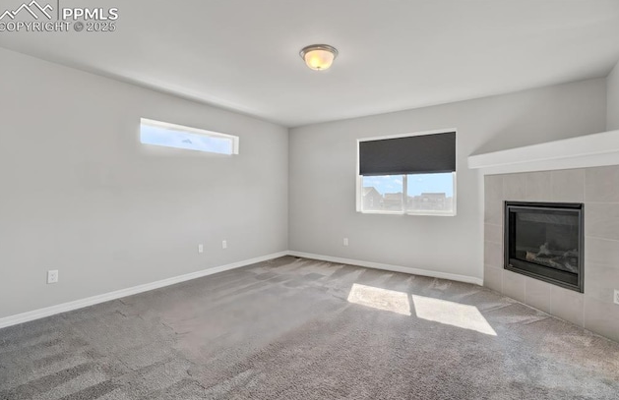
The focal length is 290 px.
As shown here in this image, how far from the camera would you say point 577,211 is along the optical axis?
9.26 feet

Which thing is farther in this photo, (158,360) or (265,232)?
(265,232)

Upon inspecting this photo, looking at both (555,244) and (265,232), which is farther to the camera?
(265,232)

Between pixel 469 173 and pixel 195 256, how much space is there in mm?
4156

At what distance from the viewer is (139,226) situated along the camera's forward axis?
370cm

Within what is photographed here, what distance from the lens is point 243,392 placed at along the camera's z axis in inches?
71.3

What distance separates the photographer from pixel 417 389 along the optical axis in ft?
6.04

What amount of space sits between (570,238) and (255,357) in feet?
10.5

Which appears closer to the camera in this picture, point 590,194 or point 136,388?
point 136,388

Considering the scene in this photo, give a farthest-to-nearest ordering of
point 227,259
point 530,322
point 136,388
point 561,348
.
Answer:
point 227,259, point 530,322, point 561,348, point 136,388

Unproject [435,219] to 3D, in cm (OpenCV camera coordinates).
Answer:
(191, 30, 443)

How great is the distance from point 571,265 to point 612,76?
2125mm

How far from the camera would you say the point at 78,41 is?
2603 millimetres

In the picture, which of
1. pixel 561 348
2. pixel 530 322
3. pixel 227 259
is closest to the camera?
pixel 561 348

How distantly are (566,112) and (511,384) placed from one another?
3.32m

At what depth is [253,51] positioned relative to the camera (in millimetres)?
2778

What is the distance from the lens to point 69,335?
8.36 feet

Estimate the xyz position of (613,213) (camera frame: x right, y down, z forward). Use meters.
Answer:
(2.63, 0.12, 2.53)

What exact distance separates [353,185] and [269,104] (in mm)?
1985

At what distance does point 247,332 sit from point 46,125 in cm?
288

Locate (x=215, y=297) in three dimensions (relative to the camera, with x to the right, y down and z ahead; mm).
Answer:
(-1133, 1168, 3512)

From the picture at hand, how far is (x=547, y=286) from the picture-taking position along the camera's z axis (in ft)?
10.0

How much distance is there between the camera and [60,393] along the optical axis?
5.92 feet
